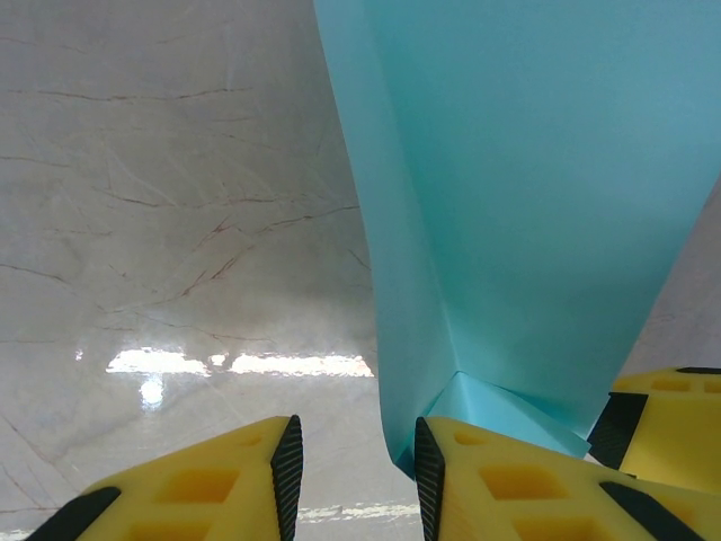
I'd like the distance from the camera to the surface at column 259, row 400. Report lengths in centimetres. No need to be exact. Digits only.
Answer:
13
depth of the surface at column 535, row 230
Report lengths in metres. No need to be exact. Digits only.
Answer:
0.13
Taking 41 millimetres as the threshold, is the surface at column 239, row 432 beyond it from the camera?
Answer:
Yes
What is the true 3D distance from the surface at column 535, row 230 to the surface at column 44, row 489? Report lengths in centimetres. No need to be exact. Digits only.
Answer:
16
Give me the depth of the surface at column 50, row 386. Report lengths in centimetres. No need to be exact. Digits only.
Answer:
11
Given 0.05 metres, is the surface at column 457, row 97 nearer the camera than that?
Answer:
No
